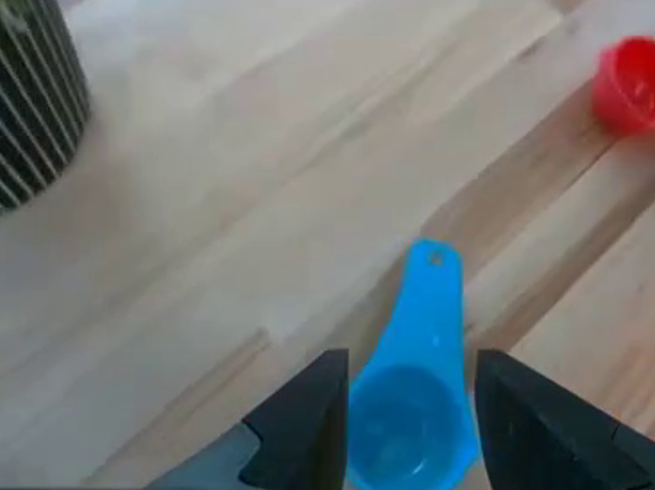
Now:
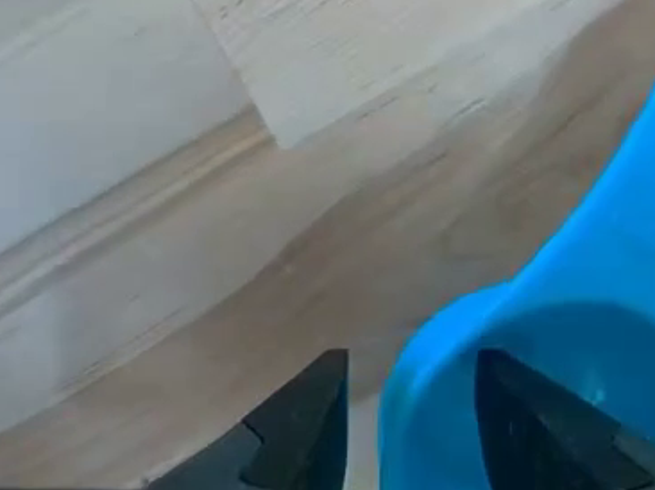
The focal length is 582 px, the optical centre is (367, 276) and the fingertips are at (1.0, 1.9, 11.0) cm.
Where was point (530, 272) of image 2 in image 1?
[375, 364]
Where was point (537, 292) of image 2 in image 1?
[378, 364]
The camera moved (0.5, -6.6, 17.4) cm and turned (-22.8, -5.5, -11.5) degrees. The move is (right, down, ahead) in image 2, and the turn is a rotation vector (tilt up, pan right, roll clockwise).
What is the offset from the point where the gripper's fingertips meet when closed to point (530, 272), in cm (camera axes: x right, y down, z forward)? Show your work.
Match in image 1: (375, 364)
Lens distortion: small
Corrected for the turn = (375, 364) rotated by (22.8, 5.5, 11.5) degrees = (438, 136)
Disparity in y = 136 - 272 = -136 px
Pixels from centre = 136 - 276 = -140 px
Depth = (focal length * move down - pixels from centre * move ahead) / disparity = (582 * (-6.6) - (-140) * 17.4) / (-136) = (-3841.2 - (-2436)) / (-136) = -1405.2 / (-136) = 10.3 cm
Right of the camera = (x - centre x) * depth / focal length = (530 - 367) * 10.3 / 582 = 2.9 cm
Down from the camera = (y - centre y) * depth / focal length = (272 - 276) * 10.3 / 582 = -0.1 cm
Offset = (right, down, depth) - fingertips = (2.9, -0.1, 10.3) - (1.0, 1.9, 11.0) = (1.9, -2.0, -0.7) cm
If I closed now, would that point be between the fingertips? no
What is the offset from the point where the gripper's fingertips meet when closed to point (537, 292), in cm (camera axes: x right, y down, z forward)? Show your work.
Match in image 1: (378, 364)
Lens distortion: small
Corrected for the turn = (378, 364) rotated by (22.8, 5.5, 11.5) degrees = (441, 136)
Disparity in y = 136 - 292 = -156 px
Pixels from centre = 136 - 276 = -140 px
Depth = (focal length * move down - pixels from centre * move ahead) / disparity = (582 * (-6.6) - (-140) * 17.4) / (-156) = (-3841.2 - (-2436)) / (-156) = -1405.2 / (-156) = 9.0 cm
Right of the camera = (x - centre x) * depth / focal length = (537 - 367) * 9.0 / 582 = 2.6 cm
Down from the camera = (y - centre y) * depth / focal length = (292 - 276) * 9.0 / 582 = 0.2 cm
Offset = (right, down, depth) - fingertips = (2.6, 0.2, 9.0) - (1.0, 1.9, 11.0) = (1.6, -1.7, -2.0) cm
If I closed now, would that point be between the fingertips? no
